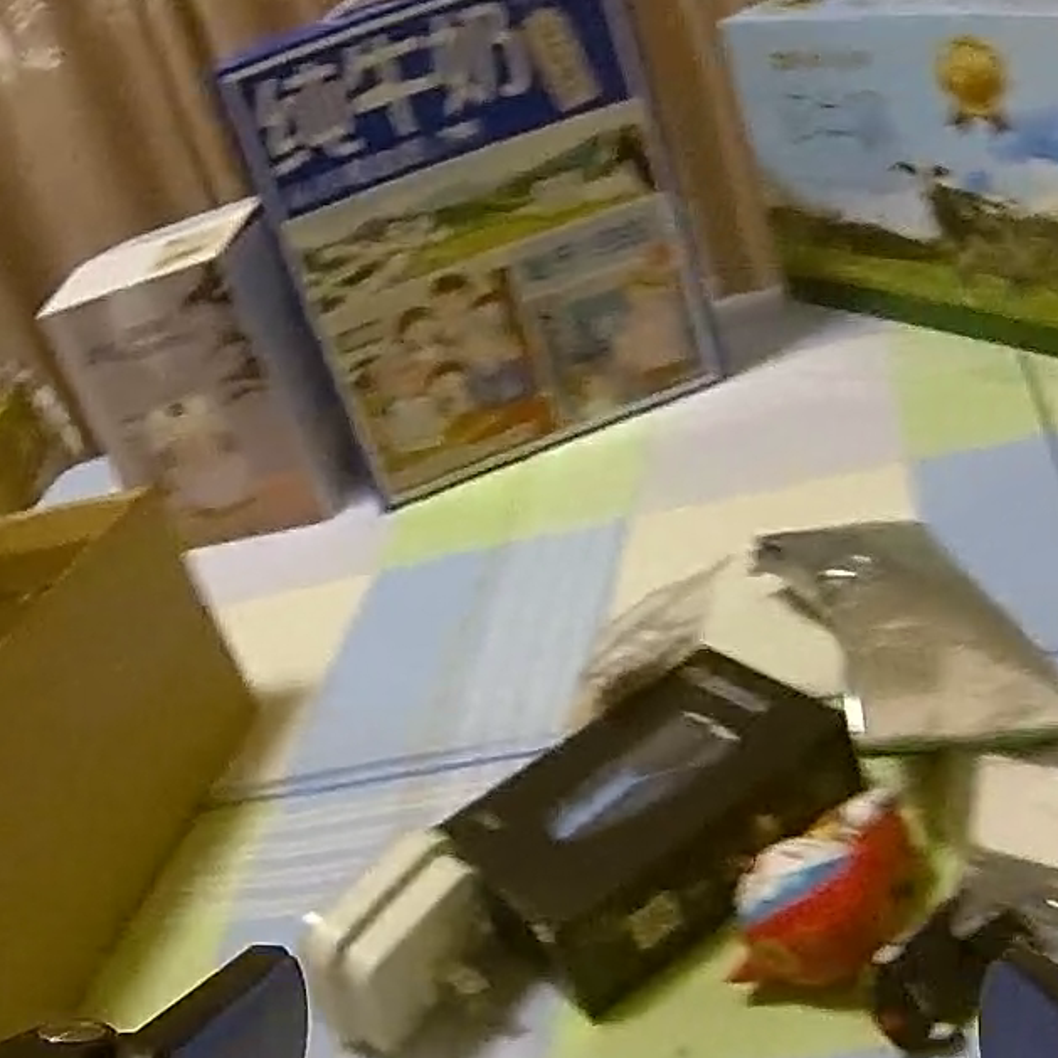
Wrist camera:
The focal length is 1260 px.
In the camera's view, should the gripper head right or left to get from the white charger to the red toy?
Right.
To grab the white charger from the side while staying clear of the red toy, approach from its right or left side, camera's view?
Left.
